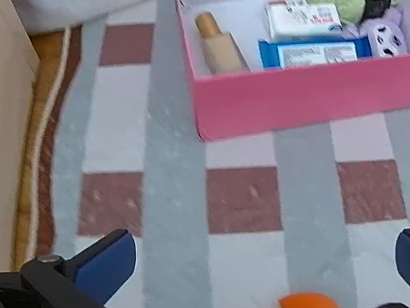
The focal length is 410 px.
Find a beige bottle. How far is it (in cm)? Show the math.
Location: (215, 44)
Edges: (202, 51), (232, 37)
Size in the image = sqrt((232 - 202)^2 + (51 - 37)^2) = 33 px
True size: about 3.6 cm
Distance = focal length * true size / size in the image = 410 * 3.6 / 33 = 44.7 cm
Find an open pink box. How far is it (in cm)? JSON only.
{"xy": [328, 96], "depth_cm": 39.4}
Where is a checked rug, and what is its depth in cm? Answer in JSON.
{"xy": [241, 199], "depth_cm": 39.2}
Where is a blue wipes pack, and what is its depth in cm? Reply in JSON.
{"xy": [314, 52], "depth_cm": 43.2}
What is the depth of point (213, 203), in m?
0.39
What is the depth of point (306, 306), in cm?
32.2
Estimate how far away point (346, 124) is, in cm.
44.5
